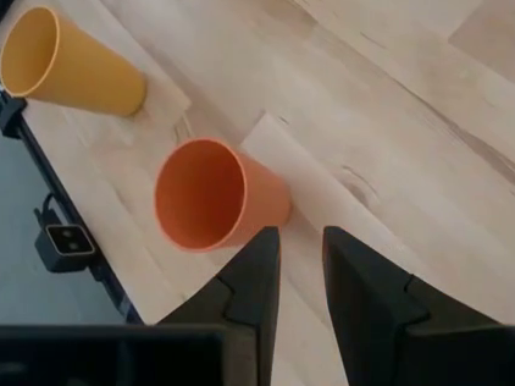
(1) Suppose the image were accidentally flipped top-to-bottom. On which side of centre would the yellow-orange cup near x=61, y=69 then be, left or right?
Solution: Left.
(2) If the arm must stay on the far side of the orange-red cup near x=221, y=196 from the yellow-orange cup near x=61, y=69, which side of the orange-red cup near x=221, y=196 should it be on, right or left?
Solution: Right.
(3) If you slide a sheet of paper up over the printed photo from its bottom edge, which of the orange-red cup near x=221, y=196 or the yellow-orange cup near x=61, y=69 gets hidden first?
Solution: The orange-red cup.
